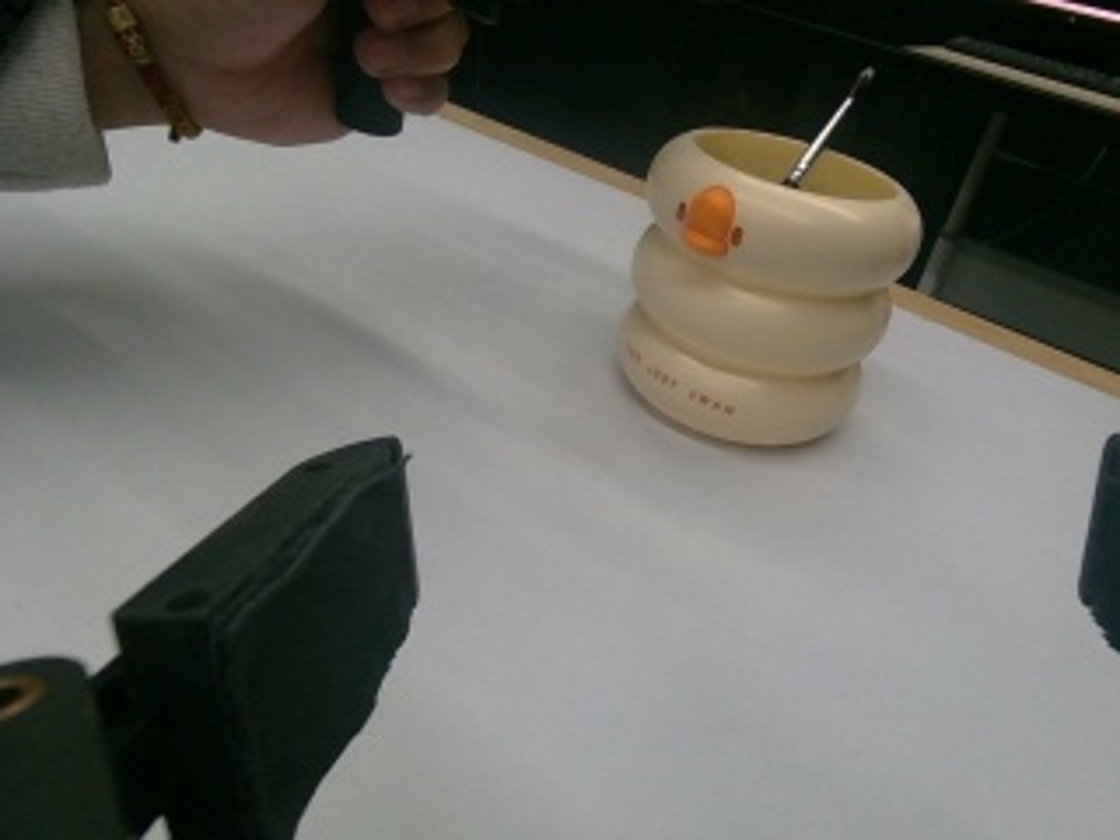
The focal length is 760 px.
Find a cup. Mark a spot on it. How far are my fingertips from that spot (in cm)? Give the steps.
Where the fingertips would meet: at (737, 464), depth ≈ 11.2 cm
Cup: at (768, 260), depth ≈ 24.9 cm
Ahead = object depth − fingertip depth = 24.9 − 11.2 = 13.7 cm
Right of the fingertips ≈ 2.1 cm
Down from the fingertips ≈ -5.9 cm
Total distance = √(ahead² + right² + down²) = √(13.7² + 2.1² + (-5.9)²) = 15.1 cm
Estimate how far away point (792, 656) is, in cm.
21.5
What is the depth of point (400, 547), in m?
0.088
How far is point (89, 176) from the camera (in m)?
0.233
